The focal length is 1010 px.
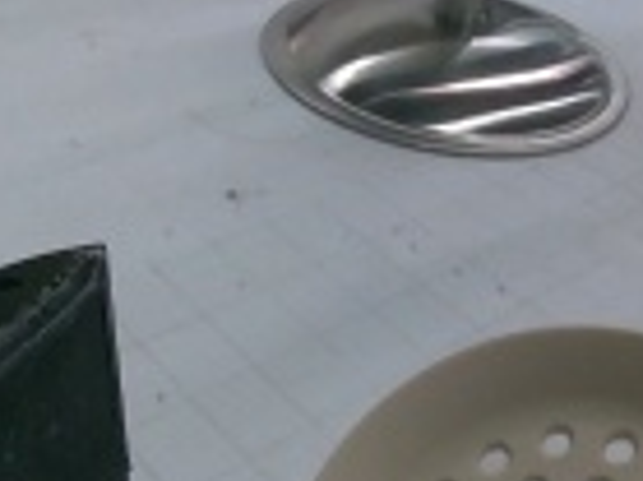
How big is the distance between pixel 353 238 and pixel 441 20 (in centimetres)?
13.4

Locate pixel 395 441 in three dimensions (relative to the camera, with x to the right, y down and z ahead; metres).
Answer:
(0.016, 0.042, 0.207)

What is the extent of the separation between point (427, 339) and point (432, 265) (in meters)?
0.034

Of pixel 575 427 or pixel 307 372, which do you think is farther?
pixel 307 372

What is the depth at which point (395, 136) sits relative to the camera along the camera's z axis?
354 mm

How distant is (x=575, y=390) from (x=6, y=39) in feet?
0.905

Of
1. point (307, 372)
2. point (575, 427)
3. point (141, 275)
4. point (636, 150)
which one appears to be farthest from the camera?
point (636, 150)

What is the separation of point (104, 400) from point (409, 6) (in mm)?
358

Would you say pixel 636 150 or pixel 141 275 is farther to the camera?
pixel 636 150

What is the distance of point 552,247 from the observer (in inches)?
12.27

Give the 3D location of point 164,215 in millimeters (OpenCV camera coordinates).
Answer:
(-46, -8, 308)

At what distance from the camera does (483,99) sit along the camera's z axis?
14.71 inches

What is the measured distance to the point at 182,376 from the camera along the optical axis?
25.4cm

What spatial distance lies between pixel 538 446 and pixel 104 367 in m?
0.127

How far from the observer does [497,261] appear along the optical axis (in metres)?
0.303

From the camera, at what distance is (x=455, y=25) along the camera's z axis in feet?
1.312

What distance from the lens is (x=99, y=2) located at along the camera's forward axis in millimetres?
423

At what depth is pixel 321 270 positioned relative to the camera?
0.294 metres

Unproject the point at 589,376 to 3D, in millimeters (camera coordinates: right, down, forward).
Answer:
(54, 28, 199)

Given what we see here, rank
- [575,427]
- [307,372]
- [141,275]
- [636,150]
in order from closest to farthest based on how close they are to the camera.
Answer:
1. [575,427]
2. [307,372]
3. [141,275]
4. [636,150]

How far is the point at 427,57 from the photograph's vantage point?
1.289 feet

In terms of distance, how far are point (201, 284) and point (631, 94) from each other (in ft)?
0.695
